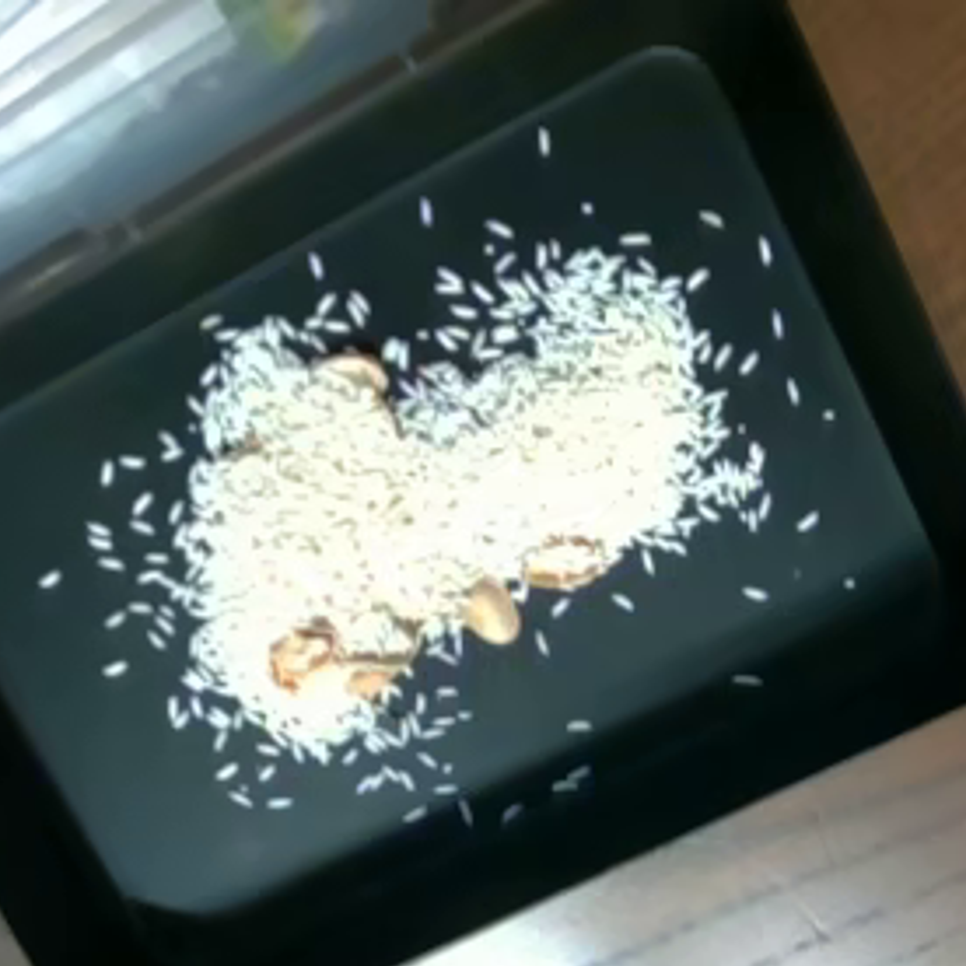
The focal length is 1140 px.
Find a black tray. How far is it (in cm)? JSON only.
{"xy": [197, 911], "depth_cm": 33.4}
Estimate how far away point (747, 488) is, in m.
0.30
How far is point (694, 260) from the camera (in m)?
0.29
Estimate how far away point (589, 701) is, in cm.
31.4
